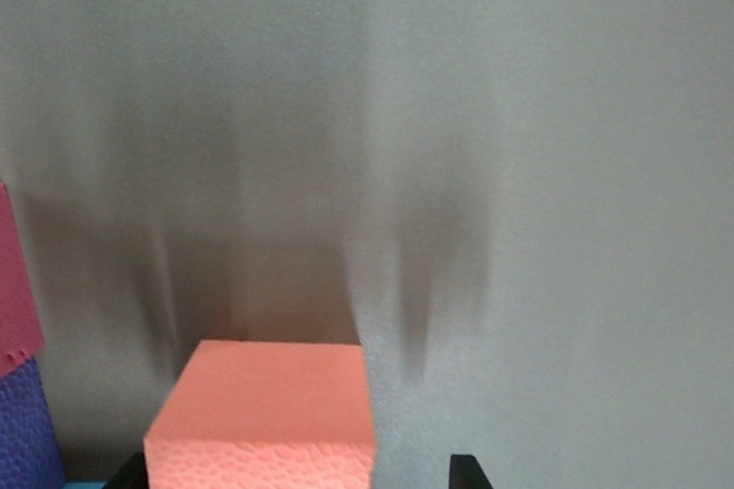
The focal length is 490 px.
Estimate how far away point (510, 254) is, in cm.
17.1
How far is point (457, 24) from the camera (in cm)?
14.8
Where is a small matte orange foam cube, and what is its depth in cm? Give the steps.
Pixel: (263, 475)
Edges: (147, 468), (371, 468)
Size in the image = 371 - 147 = 224 px
True size ≈ 5.5 cm
Distance = focal length · true size / size in the image = 490 · 5.5 / 224 = 12.0 cm
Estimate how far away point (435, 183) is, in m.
0.163
